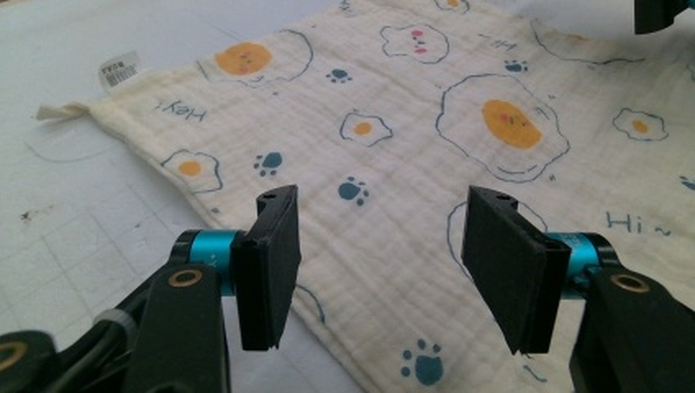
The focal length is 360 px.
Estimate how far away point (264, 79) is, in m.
0.229
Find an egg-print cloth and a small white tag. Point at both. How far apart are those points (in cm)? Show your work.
Egg-print cloth: pixel (402, 102), depth ≈ 21.6 cm
Small white tag: pixel (118, 69), depth ≈ 23.2 cm
Difference across the image ≈ 18.6 cm
Depth difference = 23.2 - 21.6 = 1.6 cm
Straight-line distance = sqrt(difference across the image^2 + depth difference^2) = sqrt(18.6^2 + 1.6^2) = 18.7 cm
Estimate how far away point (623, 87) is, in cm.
23.0
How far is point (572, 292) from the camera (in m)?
0.073
